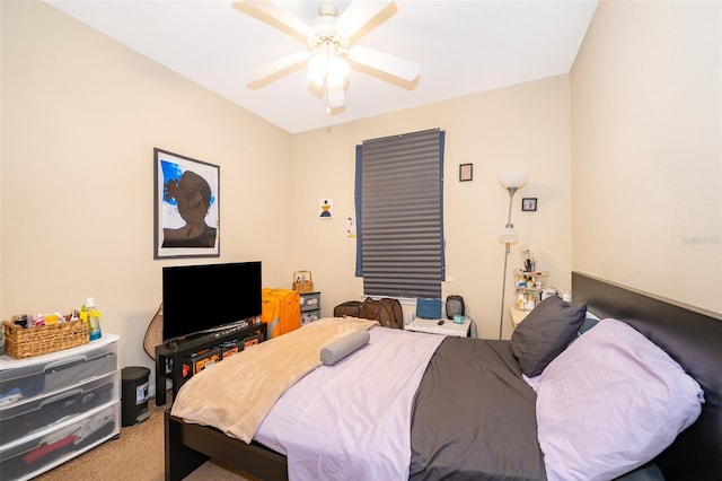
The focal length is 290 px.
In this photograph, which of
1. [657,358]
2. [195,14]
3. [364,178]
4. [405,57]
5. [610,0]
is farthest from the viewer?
[364,178]

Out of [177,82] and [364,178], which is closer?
[177,82]

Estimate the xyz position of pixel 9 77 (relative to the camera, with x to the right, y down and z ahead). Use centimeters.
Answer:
(-217, -101, 179)

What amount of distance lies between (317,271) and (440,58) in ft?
9.30

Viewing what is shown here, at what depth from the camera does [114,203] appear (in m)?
2.29

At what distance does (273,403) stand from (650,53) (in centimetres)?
234

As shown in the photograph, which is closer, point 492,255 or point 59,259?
point 59,259

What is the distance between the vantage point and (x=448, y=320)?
3156 millimetres

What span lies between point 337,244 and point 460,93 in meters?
2.29

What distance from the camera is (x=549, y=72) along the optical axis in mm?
2795

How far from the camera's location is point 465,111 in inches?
126

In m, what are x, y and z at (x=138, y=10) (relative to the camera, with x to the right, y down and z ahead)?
(-1.56, -1.61, 2.03)

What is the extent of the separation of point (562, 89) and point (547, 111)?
0.22 metres

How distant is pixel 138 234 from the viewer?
8.03 ft

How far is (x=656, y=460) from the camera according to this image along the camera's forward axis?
1.03 m

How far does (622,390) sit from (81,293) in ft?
10.2

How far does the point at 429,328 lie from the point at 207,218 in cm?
251

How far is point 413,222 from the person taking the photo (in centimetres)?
341

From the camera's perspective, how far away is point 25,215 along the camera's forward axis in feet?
6.07

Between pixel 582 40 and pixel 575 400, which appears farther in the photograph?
pixel 582 40

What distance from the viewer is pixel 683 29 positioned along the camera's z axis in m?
1.08

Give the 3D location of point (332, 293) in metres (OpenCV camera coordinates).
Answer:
(-0.39, 0.71, 3.94)

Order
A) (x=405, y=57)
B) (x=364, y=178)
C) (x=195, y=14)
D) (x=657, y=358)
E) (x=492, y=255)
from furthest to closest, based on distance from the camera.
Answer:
(x=364, y=178) → (x=492, y=255) → (x=405, y=57) → (x=195, y=14) → (x=657, y=358)
